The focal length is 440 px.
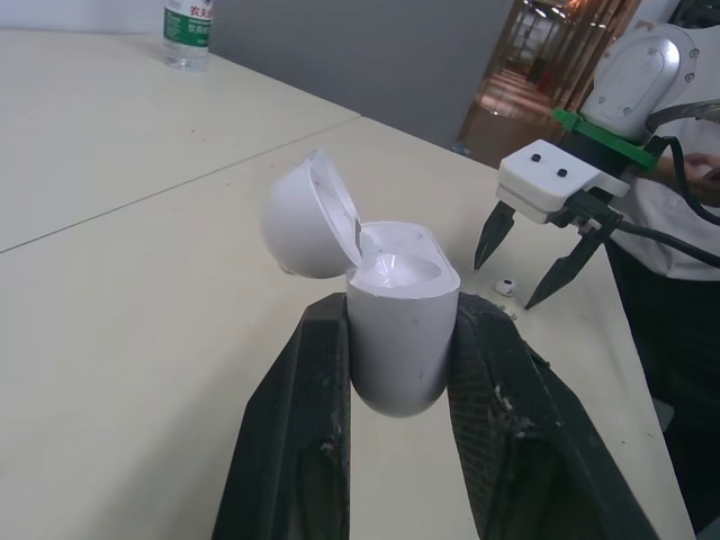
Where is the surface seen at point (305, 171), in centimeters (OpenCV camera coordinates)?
(-0.9, -1.7, 7.5)

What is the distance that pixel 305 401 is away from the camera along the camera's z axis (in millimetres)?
63

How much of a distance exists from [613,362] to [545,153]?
6.91 inches

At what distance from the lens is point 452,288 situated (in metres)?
0.076

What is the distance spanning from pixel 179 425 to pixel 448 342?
157 mm

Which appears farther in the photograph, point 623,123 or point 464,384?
point 623,123

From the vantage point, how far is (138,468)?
0.172m

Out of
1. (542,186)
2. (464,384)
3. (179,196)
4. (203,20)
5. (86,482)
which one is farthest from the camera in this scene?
(203,20)

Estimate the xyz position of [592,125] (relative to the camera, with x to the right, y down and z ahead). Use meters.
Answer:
(0.149, -0.093, 0.282)

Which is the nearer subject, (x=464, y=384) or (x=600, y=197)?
(x=464, y=384)

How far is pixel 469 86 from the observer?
778 millimetres

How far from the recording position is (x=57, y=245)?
0.861ft

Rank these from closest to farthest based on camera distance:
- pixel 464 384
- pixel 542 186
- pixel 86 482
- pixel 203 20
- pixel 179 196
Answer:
pixel 464 384
pixel 86 482
pixel 542 186
pixel 179 196
pixel 203 20

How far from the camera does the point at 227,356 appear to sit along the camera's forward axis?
0.231 m

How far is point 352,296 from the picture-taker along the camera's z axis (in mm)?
79

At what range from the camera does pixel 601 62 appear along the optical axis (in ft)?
0.927

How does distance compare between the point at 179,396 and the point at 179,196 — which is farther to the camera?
the point at 179,196

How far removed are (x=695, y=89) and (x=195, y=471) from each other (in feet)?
1.068

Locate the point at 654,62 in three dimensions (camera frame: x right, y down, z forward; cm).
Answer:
(17.1, -12.1, 25.4)

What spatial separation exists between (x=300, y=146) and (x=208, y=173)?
0.524ft

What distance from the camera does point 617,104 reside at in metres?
0.270

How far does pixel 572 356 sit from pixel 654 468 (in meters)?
0.089

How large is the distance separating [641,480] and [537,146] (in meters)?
0.205
